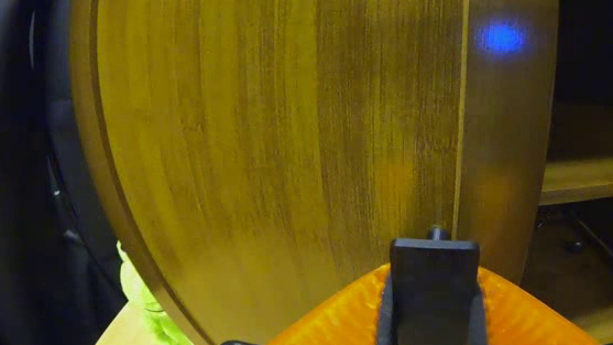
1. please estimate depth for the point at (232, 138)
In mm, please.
Roughly 155 millimeters
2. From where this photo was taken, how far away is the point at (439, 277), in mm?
Roughly 108 millimeters
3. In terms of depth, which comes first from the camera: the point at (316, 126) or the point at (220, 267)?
The point at (316, 126)
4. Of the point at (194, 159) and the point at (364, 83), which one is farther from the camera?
The point at (194, 159)
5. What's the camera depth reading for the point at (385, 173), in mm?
Roughly 143 millimeters
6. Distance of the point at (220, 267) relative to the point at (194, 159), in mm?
Roughly 75 millimeters
